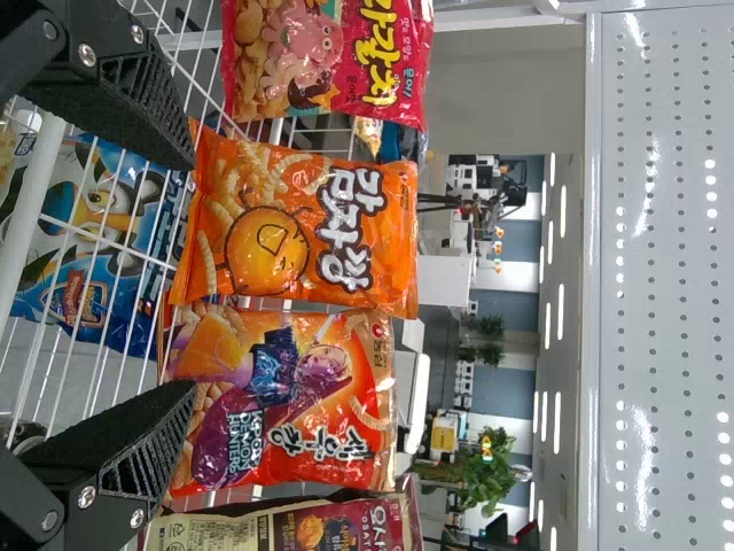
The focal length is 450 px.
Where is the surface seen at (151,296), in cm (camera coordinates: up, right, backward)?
(-2.3, -21.2, -43.4)

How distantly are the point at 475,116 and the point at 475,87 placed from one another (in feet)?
0.57

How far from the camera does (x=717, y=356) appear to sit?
0.38 m

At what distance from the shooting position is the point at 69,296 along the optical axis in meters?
0.42

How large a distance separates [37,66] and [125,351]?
39.6cm

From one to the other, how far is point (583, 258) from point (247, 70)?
14.71 inches

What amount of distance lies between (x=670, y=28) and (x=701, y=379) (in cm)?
35.1

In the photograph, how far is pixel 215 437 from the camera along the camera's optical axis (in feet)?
1.22

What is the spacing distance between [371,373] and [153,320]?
0.21 m

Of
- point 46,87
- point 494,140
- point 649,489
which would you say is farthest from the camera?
point 494,140

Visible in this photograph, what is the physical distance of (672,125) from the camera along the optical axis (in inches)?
17.01

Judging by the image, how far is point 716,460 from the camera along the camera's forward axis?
0.36 meters

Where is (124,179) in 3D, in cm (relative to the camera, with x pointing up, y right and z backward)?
(9.7, -25.8, -46.8)

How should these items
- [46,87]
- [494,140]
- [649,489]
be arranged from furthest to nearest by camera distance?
[494,140]
[649,489]
[46,87]

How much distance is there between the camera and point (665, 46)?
0.45 meters

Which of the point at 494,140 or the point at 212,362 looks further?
the point at 494,140

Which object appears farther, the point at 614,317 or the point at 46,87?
the point at 614,317

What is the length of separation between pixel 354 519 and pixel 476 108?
2.04 m

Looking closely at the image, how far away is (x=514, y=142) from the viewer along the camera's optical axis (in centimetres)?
226.6

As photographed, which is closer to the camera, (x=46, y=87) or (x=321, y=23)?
(x=46, y=87)

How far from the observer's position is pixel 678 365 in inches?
15.08

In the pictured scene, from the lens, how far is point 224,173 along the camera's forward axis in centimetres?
39.6

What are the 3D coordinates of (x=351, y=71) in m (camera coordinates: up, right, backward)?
(0.207, -0.021, -0.463)
